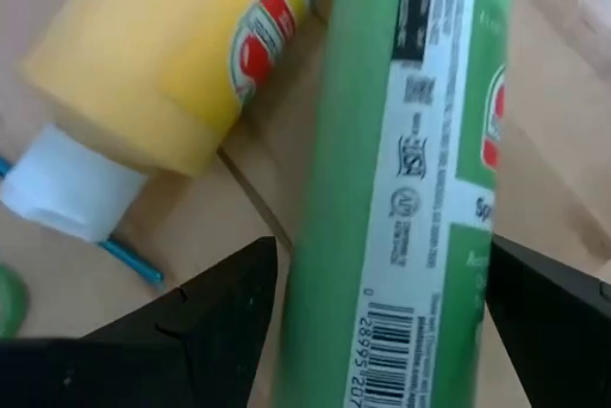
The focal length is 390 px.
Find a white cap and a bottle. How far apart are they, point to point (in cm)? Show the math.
White cap: at (67, 187), depth ≈ 9.6 cm
Bottle: at (387, 283), depth ≈ 7.9 cm
Difference across the image ≈ 8.0 cm
Depth difference = 9.6 − 7.9 = 1.7 cm
Total distance = √(difference across the image² + depth difference²) = √(8.0² + 1.7²) = 8.2 cm
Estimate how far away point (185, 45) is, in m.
0.091
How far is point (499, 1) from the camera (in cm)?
9.2
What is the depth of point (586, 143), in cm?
13.2
